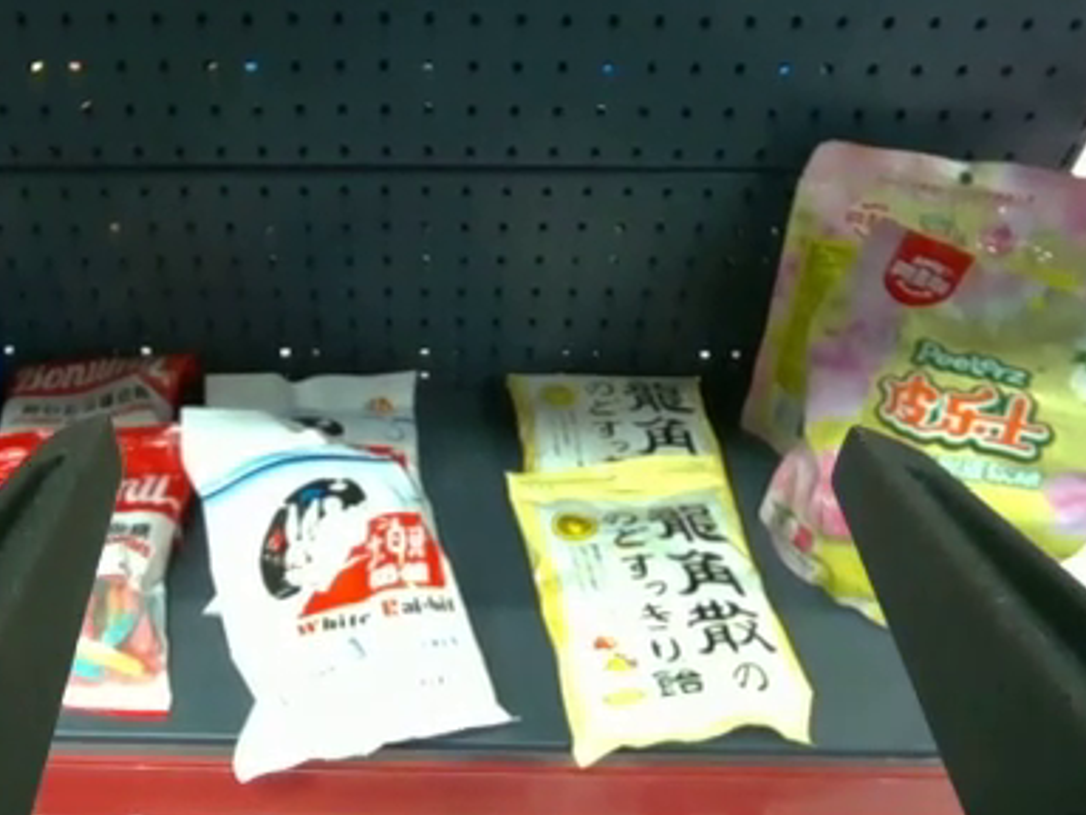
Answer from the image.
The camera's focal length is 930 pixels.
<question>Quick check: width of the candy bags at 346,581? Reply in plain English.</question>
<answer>About 12 cm, judging by the image.</answer>
